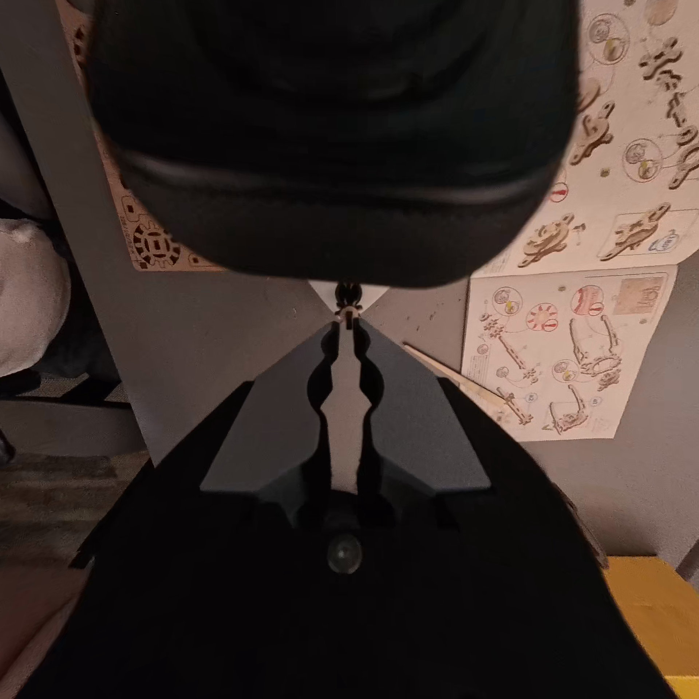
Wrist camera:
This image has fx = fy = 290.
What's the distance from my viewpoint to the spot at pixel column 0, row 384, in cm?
Around 54.5 cm
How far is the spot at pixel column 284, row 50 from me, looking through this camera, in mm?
Around 33 mm
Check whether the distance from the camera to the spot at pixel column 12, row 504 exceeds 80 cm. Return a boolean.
True
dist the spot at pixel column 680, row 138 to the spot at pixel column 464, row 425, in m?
Around 0.223 m
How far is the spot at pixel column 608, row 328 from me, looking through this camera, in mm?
Around 223 mm
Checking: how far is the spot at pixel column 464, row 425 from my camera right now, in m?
Around 0.079 m
